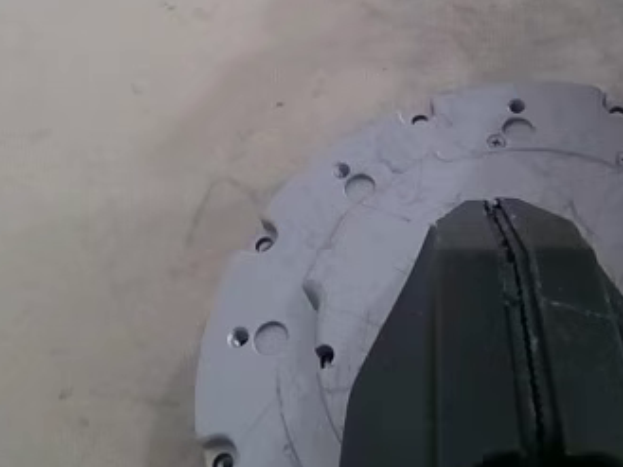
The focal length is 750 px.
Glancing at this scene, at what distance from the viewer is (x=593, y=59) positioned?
6.18 inches

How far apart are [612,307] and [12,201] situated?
0.135 m

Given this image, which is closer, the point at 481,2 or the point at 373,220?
the point at 373,220

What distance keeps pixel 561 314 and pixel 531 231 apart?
0.020 meters

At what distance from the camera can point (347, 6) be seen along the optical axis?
181 millimetres

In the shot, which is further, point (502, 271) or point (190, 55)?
point (190, 55)

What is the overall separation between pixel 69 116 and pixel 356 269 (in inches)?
3.87

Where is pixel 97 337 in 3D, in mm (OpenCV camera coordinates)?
(-39, 19, 146)

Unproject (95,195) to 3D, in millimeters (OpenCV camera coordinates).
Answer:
(-45, -8, 164)

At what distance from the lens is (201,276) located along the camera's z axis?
0.148m

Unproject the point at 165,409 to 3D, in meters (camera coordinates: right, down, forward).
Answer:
(-0.024, 0.030, 0.136)

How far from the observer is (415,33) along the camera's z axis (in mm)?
172

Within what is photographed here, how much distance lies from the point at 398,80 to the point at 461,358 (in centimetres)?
11.1

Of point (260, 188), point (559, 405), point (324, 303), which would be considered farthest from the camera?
point (260, 188)

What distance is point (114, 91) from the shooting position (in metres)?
0.179

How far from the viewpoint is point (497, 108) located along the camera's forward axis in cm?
12.0

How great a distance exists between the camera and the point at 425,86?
0.161m

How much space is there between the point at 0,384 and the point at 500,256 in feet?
0.341

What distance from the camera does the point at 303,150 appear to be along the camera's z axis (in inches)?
6.28

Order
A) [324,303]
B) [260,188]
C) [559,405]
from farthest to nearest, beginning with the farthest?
[260,188], [324,303], [559,405]

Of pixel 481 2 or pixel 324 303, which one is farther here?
pixel 481 2

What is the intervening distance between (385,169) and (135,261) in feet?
0.193

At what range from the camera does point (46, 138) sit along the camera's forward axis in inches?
6.89
